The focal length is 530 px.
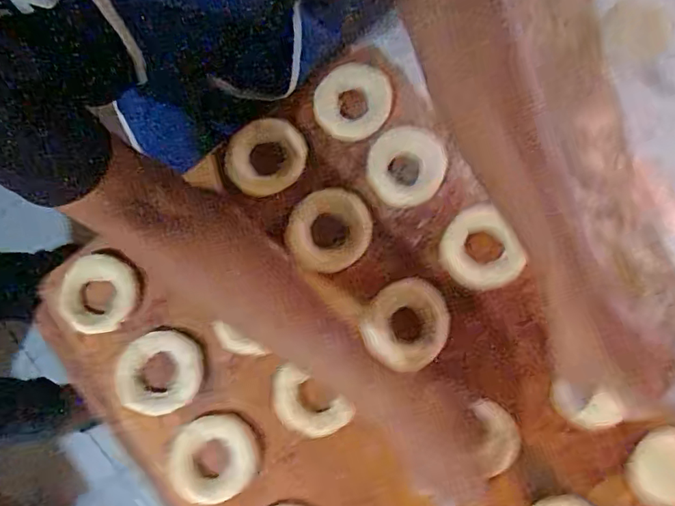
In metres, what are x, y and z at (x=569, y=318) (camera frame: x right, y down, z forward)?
(0.215, 0.061, 0.519)

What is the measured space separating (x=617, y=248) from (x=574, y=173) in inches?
3.38

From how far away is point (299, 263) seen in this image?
52.7 cm

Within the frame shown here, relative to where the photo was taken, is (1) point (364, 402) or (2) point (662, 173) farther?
(2) point (662, 173)

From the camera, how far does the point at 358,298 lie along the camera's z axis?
0.521 meters

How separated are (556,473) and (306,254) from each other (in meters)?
0.300

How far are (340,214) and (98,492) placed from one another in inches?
52.51

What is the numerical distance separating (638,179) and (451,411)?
0.308 m

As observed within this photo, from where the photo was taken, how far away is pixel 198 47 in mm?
511

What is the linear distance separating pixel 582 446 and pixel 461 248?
202 mm

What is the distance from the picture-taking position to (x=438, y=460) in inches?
18.94

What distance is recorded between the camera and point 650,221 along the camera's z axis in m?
0.559

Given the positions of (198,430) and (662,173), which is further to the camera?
(662,173)

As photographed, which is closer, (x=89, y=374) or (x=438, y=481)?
(x=438, y=481)

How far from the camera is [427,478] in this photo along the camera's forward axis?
0.479 meters

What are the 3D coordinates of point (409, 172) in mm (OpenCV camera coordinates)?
(70, -80, 533)

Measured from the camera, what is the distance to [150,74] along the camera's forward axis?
19.84 inches

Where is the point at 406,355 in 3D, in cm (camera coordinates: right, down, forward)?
(6.2, 9.5, 50.3)

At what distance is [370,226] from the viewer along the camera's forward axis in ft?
1.696

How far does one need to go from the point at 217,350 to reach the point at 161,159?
0.643 ft

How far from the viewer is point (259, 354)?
20.17 inches
